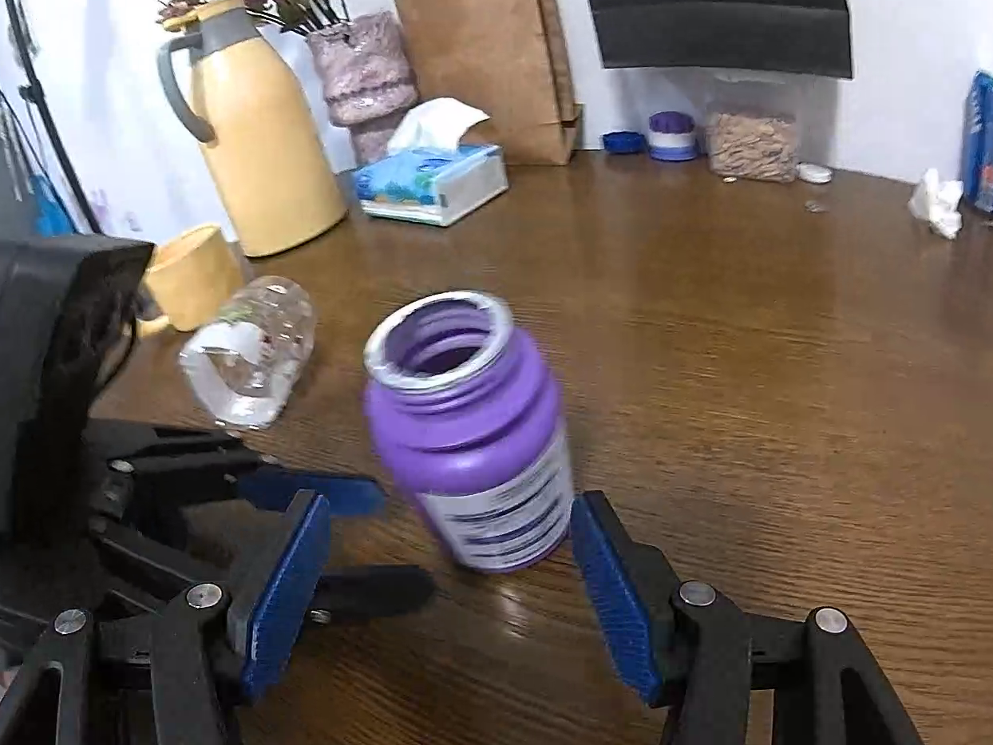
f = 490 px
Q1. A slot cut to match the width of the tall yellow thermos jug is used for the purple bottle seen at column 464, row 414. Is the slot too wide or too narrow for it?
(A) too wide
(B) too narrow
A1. (A) too wide

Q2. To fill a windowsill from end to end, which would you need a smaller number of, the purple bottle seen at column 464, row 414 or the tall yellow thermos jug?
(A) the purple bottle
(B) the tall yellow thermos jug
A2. (B) the tall yellow thermos jug

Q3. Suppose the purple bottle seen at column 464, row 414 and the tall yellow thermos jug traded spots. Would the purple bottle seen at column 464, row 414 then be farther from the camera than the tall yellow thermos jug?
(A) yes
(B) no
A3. (A) yes

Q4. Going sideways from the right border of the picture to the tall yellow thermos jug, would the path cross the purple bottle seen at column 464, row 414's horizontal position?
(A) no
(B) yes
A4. (B) yes

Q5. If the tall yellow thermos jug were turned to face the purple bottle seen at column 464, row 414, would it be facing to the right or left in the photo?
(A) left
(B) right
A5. (B) right

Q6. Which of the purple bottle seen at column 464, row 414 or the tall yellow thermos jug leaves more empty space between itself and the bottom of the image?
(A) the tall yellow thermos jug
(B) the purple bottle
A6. (A) the tall yellow thermos jug

